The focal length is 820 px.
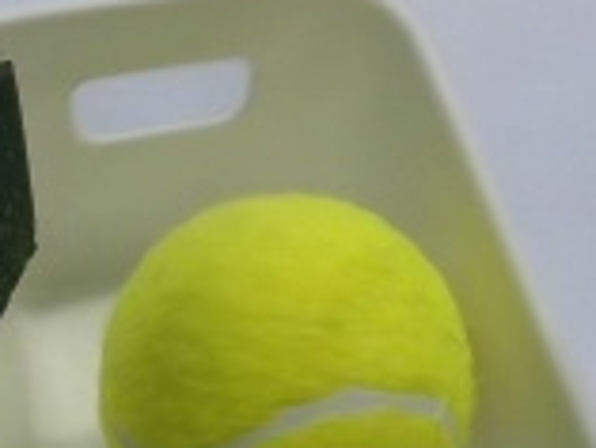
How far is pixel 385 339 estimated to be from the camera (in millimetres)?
138

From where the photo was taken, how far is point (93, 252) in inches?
8.55

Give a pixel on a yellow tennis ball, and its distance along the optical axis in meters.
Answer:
(286, 389), 0.133 meters

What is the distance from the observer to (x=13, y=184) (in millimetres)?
99

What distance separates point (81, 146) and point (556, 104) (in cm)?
17.3

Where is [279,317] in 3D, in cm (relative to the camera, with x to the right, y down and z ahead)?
(-0.3, 1.5, 13.5)

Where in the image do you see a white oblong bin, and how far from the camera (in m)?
(392, 74), 0.168 m

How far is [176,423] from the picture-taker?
0.14 metres

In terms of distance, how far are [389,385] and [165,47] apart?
86mm

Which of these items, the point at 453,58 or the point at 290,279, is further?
the point at 453,58

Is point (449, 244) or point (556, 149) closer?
point (449, 244)

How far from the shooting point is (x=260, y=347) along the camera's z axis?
0.13 meters

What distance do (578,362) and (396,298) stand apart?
120 mm

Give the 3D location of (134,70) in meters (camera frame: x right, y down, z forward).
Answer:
(-0.036, -0.034, 0.177)

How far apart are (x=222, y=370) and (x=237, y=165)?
83 millimetres

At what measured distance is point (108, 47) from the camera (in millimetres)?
170

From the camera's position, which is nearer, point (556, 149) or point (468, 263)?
point (468, 263)

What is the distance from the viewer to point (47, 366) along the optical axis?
0.712 ft

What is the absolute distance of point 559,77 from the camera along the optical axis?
11.54 inches
